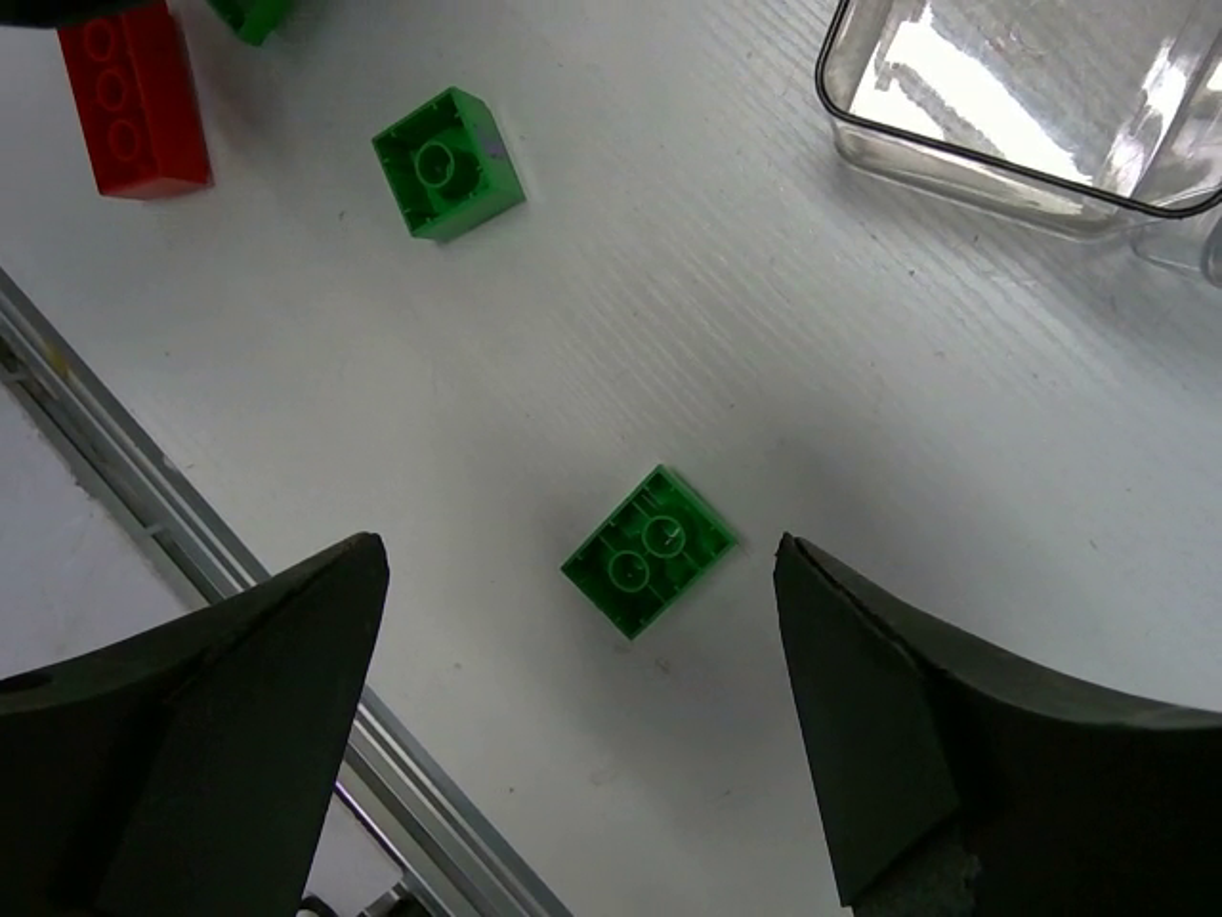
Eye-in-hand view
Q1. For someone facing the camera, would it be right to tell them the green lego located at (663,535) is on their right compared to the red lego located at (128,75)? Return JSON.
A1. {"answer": "no"}

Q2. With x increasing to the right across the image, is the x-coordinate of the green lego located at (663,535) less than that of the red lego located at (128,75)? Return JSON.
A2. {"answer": "no"}

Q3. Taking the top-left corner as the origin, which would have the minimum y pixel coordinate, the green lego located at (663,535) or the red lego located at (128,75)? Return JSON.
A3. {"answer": "the red lego"}

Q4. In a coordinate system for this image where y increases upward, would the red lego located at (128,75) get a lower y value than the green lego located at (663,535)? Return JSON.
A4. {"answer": "no"}

